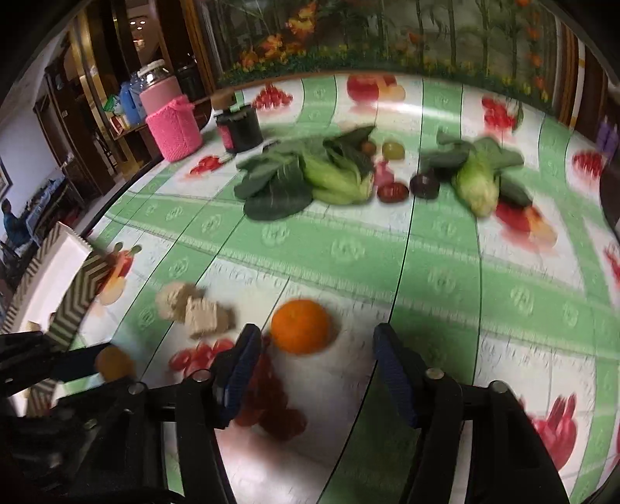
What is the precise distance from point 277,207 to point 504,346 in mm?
198

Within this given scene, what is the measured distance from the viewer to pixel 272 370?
12.2 cm

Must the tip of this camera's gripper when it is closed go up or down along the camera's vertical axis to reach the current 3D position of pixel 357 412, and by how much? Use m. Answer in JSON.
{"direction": "down", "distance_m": 0.037}

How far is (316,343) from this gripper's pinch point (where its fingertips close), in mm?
17

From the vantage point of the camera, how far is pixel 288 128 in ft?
1.072

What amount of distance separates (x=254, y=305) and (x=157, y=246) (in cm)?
13.7

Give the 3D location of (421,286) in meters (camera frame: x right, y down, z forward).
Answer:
(0.066, 0.012, 0.141)

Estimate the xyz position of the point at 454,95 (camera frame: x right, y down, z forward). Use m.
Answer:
(0.197, -0.244, 0.231)

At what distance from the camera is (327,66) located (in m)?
0.786

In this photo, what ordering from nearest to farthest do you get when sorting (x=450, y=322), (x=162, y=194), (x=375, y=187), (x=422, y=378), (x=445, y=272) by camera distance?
1. (x=422, y=378)
2. (x=450, y=322)
3. (x=445, y=272)
4. (x=375, y=187)
5. (x=162, y=194)

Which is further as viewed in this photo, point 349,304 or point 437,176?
point 437,176

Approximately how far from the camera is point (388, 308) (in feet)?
0.443

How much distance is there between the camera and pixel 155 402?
60 millimetres

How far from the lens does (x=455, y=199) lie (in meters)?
0.188

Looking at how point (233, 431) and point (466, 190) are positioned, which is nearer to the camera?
point (233, 431)

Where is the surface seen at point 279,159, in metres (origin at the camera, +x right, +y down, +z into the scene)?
(-0.033, -0.097, 0.198)

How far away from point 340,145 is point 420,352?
17.9cm

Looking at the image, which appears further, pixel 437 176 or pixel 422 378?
pixel 437 176

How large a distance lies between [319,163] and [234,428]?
197mm

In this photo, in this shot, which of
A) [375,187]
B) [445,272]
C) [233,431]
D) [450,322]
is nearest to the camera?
[233,431]

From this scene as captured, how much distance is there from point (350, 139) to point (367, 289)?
0.512 ft

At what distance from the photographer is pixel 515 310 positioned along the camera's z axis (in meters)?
0.118

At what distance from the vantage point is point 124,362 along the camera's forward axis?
0.091 meters

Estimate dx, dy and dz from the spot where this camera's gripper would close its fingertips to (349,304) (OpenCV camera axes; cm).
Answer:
(1.9, -1.4, 1.1)

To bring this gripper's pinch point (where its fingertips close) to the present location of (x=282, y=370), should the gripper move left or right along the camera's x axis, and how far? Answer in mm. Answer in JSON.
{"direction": "left", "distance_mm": 19}

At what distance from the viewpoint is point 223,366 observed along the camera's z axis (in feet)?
0.268

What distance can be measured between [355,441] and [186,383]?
8.3 centimetres
